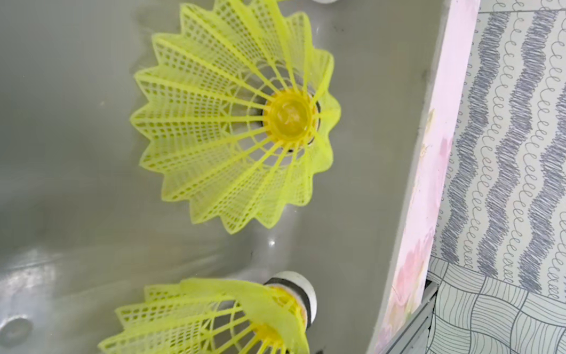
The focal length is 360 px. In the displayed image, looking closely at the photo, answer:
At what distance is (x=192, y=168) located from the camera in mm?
130

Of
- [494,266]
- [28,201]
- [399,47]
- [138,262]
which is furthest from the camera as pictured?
[494,266]

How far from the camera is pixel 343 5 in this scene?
0.171m

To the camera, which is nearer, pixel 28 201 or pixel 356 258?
pixel 28 201

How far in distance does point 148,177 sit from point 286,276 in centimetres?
6.3

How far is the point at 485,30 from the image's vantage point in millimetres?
496

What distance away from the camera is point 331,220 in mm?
175

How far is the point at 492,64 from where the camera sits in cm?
49.3

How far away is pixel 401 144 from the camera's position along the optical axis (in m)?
0.158

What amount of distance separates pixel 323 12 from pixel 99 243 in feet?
0.435

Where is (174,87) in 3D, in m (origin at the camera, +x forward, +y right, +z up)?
(0.122, -0.035, 0.027)

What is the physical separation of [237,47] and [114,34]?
3.6 cm

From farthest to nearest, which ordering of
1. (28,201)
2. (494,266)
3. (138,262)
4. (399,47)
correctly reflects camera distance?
(494,266) → (399,47) → (138,262) → (28,201)

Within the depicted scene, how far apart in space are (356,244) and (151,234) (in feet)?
0.295

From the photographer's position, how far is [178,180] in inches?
5.02

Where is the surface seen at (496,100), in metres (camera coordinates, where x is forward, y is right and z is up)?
(0.492, 0.306, 0.102)

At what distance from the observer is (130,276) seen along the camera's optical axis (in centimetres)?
12.8

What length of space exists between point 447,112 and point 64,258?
0.406 meters

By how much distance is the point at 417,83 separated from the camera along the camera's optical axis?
0.154 m

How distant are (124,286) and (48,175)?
44mm

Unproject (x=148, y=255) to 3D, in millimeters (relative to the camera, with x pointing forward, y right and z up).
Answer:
(131, -47, -26)

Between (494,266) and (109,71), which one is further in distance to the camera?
(494,266)

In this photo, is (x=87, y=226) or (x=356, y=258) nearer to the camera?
(x=87, y=226)
